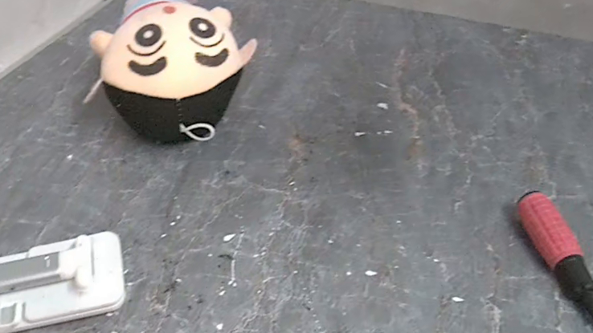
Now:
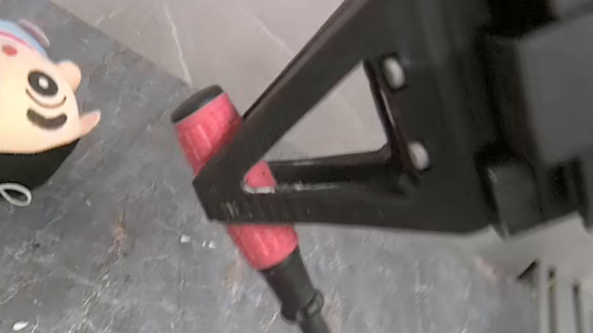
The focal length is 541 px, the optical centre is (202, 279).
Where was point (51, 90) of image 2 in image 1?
[210, 31]
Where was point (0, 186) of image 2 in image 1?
[186, 128]
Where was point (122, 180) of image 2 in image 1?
[288, 100]
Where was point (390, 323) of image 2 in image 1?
out of view
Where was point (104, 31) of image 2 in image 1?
out of view
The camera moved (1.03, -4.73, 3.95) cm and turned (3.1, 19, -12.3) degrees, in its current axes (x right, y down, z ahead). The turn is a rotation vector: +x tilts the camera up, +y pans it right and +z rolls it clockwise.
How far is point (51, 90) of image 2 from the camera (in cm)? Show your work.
Same point in image 1: (210, 31)
Lens distortion: small, but non-square pixels can throw off triangulation
Depth ~ 40.3 cm
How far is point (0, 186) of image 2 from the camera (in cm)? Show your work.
Same point in image 1: (186, 128)
Lens distortion: small, but non-square pixels can throw off triangulation
Depth ~ 40.0 cm
